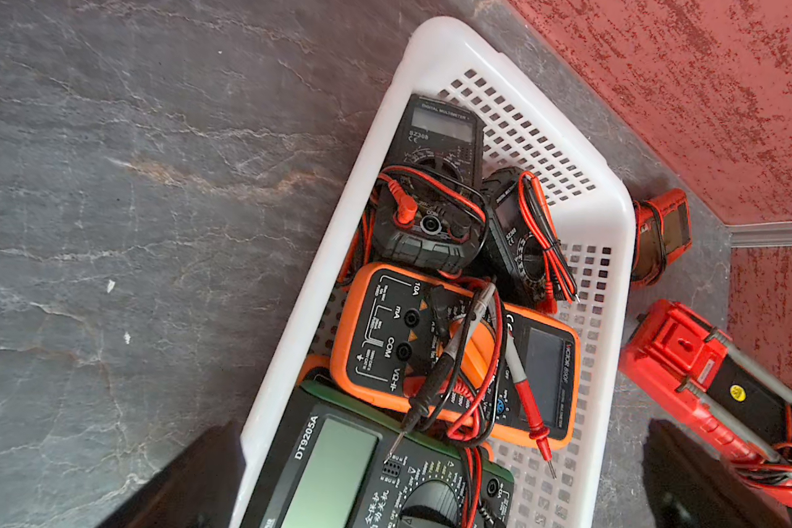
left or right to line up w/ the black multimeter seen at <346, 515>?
Left
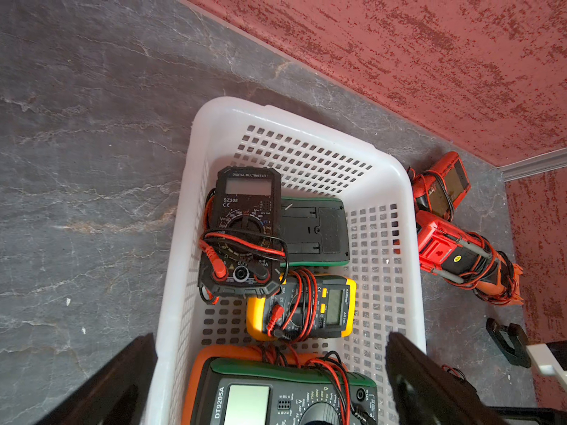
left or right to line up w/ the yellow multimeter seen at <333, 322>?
Right
